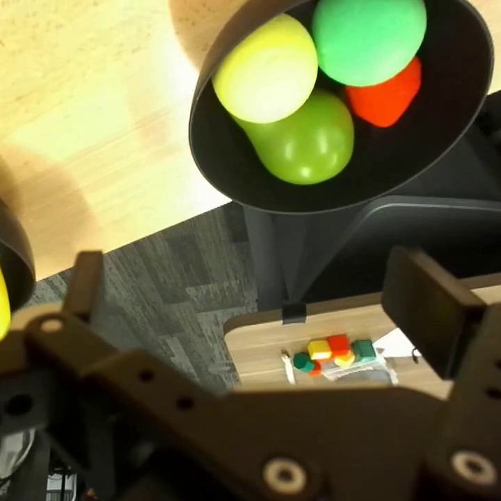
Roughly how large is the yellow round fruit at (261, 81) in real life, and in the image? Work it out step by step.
Actual size ≈ 5.8 cm
Edge pixels: (228, 111), (311, 39)
Size in the image = sqrt((311 - 228)^2 + (111 - 39)^2) = 110 px
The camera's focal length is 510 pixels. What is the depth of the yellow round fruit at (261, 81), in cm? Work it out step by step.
Depth = focal length * actual size / size in the image = 510 * 5.8 / 110 = 26.9 cm
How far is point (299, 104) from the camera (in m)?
0.292
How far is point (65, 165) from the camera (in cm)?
41.2
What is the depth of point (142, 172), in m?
0.424
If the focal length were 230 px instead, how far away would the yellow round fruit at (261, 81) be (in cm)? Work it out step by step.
Depth = focal length * actual size / size in the image = 230 * 5.8 / 110 = 12.1 cm
